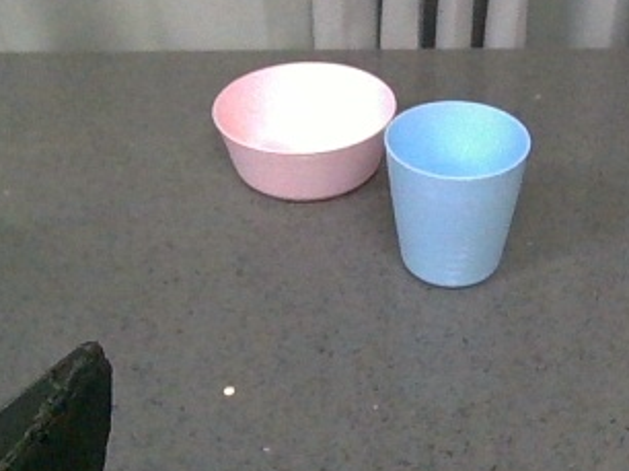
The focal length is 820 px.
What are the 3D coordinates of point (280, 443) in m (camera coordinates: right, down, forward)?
(-0.015, 0.094, 0.381)

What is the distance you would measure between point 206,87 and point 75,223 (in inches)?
7.70

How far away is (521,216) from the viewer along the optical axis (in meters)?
0.51

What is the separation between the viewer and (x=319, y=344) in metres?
0.43

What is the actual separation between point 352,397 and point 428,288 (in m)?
0.09

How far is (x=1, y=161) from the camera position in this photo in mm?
598

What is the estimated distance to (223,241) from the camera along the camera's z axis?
19.91 inches

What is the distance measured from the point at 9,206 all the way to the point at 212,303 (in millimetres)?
178

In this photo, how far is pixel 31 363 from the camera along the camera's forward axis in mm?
431

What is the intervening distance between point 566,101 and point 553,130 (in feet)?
0.16

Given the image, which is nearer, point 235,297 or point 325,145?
point 235,297

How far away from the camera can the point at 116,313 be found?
45.8cm

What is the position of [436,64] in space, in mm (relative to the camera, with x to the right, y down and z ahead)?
(106, -147, 692)

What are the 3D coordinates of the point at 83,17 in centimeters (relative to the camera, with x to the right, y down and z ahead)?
(-20.5, -19.5, 73.4)

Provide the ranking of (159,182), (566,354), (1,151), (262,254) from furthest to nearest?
(1,151)
(159,182)
(262,254)
(566,354)

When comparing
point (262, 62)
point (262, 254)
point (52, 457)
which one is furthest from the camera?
point (262, 62)

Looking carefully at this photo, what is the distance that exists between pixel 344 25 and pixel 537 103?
18.6cm

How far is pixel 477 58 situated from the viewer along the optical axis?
0.70 meters

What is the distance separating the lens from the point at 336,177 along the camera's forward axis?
51.7 cm

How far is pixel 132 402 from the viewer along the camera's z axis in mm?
406

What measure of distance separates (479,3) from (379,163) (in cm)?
23.2

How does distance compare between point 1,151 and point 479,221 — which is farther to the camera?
point 1,151

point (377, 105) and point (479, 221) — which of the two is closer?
point (479, 221)
